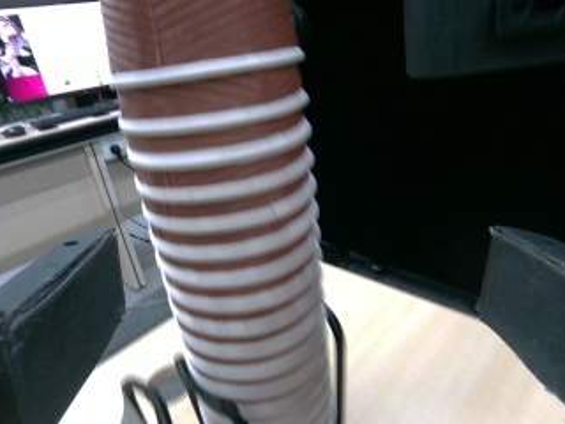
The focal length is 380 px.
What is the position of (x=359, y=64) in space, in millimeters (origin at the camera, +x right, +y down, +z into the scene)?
(218, -420, 1096)

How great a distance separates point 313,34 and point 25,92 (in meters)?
1.137

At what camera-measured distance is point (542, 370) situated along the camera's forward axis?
7.7 cm

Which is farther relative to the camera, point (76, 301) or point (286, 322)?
point (286, 322)

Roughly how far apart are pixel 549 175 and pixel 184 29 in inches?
38.85

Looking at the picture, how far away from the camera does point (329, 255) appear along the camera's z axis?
4.849 ft

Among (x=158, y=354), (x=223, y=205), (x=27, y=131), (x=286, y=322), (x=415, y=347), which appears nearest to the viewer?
(x=223, y=205)

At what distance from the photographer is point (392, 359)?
0.363 metres

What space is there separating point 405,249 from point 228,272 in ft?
3.883

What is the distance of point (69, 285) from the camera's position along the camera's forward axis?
0.069 meters

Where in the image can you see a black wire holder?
[338, 363]

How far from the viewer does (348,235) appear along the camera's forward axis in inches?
55.86

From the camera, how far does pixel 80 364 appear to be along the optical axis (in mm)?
73

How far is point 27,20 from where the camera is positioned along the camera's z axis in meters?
1.417

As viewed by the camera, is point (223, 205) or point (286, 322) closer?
point (223, 205)

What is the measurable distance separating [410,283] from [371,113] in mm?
608

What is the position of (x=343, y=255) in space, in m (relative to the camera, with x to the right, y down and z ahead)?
(0.229, 0.164, 1.459)

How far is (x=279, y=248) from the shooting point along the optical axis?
6.71 inches
